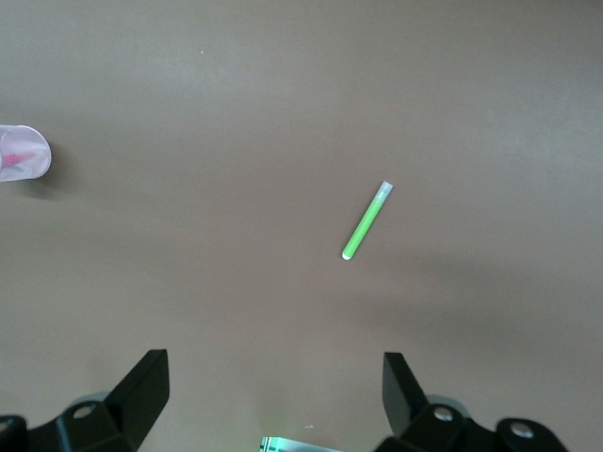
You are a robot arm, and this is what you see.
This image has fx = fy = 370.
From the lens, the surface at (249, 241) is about 58.1 centimetres away.
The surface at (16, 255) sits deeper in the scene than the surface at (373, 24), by 11.9 centimetres.
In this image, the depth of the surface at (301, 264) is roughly 58.3 centimetres.
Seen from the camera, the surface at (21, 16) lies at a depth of 53.1 centimetres.
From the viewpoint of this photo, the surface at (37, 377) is 67.0 centimetres away.
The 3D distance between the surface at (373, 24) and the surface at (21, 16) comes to 51.2 centimetres.
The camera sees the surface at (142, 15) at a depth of 51.8 centimetres.
